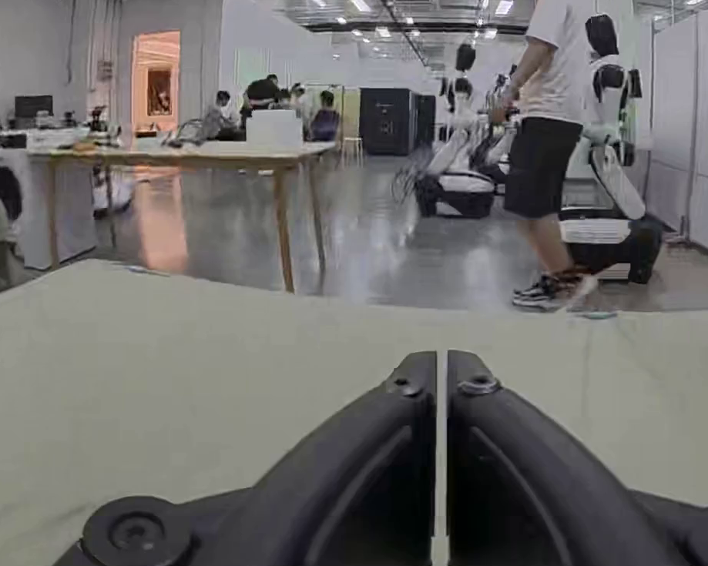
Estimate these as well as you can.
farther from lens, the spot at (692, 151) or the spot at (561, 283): spot at (692, 151)
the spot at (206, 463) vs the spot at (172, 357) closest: spot at (206, 463)
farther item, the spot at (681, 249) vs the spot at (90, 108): spot at (90, 108)
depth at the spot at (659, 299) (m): 1.9
